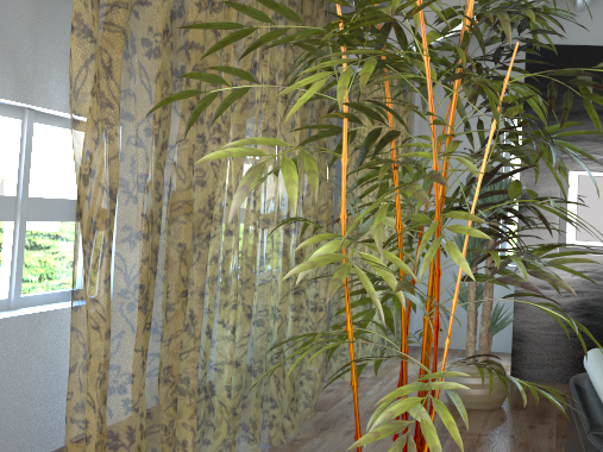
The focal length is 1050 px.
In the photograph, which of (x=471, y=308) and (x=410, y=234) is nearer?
(x=410, y=234)

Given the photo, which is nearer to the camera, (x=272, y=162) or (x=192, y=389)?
(x=192, y=389)

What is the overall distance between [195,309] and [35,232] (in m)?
5.52

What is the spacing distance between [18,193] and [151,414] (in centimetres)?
264

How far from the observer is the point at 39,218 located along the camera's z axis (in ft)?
17.2

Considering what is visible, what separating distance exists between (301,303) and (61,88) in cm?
704

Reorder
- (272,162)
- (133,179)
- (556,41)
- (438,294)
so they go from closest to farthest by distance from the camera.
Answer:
(438,294)
(133,179)
(556,41)
(272,162)

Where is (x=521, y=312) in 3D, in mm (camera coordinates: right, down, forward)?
(1689, 665, 8048)

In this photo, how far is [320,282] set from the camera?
1286cm

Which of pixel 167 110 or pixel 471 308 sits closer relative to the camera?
pixel 471 308

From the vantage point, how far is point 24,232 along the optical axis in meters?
5.08

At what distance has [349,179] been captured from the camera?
1598 centimetres

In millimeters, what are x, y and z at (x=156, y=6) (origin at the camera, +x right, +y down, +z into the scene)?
(-1033, -1569, 7580)

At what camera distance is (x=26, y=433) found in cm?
499

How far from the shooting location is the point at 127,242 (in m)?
7.21

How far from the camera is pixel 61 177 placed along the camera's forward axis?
5.46 meters

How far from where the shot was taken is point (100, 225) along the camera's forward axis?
12.5 metres

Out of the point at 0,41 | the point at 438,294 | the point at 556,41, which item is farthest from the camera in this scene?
the point at 556,41

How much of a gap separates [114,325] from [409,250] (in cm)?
443

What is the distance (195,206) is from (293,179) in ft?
25.8

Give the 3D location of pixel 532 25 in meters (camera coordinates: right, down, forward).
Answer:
(0.59, -0.51, 2.63)

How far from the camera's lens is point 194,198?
10.1 metres

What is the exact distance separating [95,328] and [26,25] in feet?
26.8
